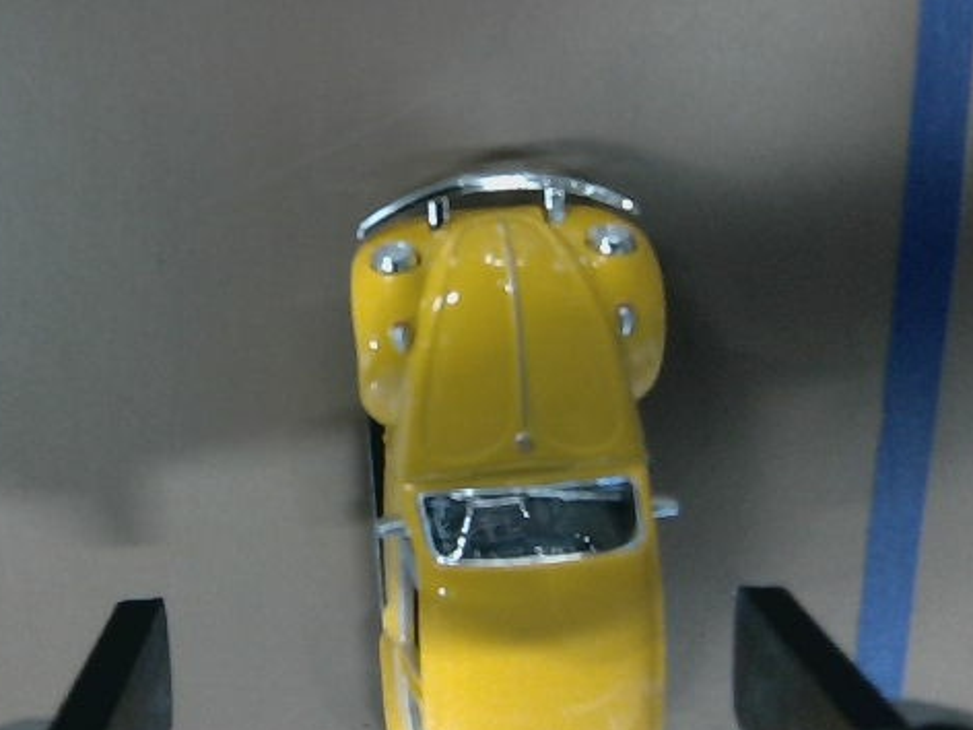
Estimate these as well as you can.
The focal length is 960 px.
[request] In which direction and by how much should the end effector translate sideways to align with the yellow beetle car @ (510, 314), in cm? Use a full sentence.
[reply] With respect to the gripper tips, the lateral displacement of the yellow beetle car @ (510, 314) is 0.9 cm to the right.
